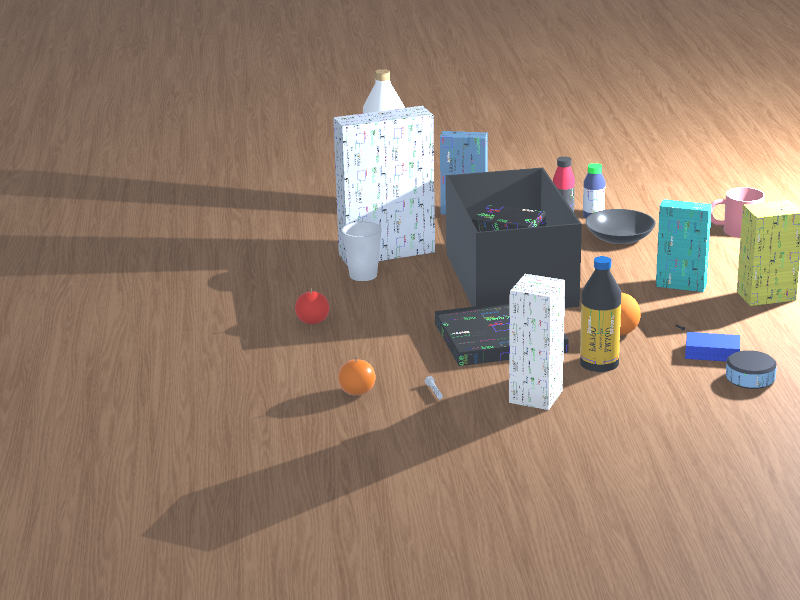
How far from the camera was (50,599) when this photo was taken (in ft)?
7.826

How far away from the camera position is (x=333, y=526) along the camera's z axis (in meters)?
2.539

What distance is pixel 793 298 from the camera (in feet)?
10.522

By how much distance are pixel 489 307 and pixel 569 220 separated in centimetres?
23.4

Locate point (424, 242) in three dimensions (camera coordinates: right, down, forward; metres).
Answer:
(0.050, -0.117, 3.435)

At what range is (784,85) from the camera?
4371 millimetres

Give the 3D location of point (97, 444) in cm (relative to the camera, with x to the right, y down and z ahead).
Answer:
(-49.7, 23.7, 277.6)

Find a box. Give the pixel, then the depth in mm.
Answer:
(536, 341), 2801 mm

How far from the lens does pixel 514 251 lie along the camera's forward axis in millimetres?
3136

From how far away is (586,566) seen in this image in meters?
2.431

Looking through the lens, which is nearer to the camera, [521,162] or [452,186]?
[452,186]

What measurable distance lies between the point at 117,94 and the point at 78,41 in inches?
20.66

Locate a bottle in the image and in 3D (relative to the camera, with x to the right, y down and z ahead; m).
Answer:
(600, 319), at (0.347, 0.034, 2.924)

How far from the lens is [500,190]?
3.404 metres

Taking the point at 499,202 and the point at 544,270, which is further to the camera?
the point at 499,202

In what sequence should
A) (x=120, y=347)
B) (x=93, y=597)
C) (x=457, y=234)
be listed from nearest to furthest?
(x=93, y=597), (x=120, y=347), (x=457, y=234)

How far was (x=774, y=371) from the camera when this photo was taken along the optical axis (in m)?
2.901

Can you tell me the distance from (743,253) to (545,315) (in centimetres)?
59.9

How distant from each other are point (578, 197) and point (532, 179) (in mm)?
325
